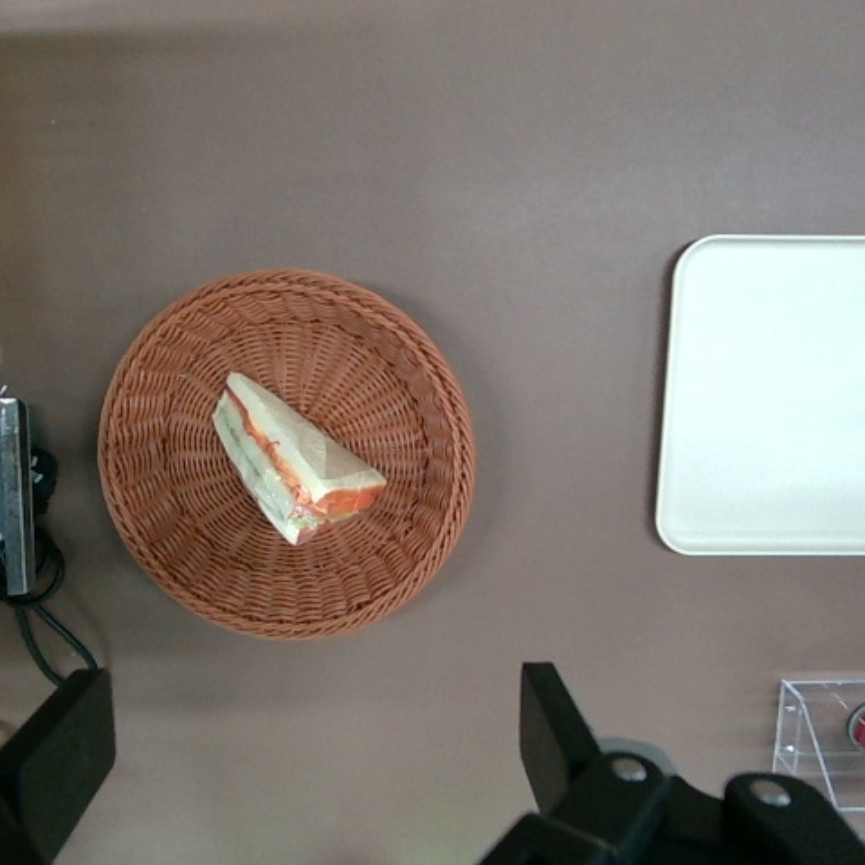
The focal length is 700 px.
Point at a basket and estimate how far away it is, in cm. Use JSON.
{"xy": [172, 523], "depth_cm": 58.5}
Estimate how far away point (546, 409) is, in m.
0.589
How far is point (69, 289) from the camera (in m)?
0.576
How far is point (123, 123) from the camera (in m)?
0.550
